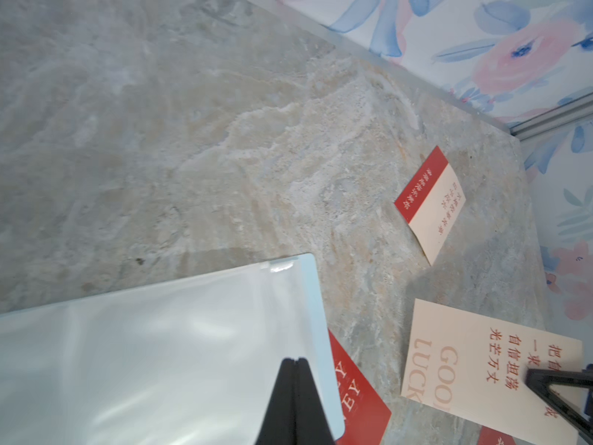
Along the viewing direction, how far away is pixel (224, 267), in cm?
18.4 cm.
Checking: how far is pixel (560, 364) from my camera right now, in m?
0.229 m.
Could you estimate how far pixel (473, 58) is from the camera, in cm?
37.8 cm.
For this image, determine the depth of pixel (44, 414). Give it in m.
0.125 m.
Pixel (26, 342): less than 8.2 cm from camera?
No.
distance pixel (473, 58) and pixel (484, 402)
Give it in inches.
16.7 in.
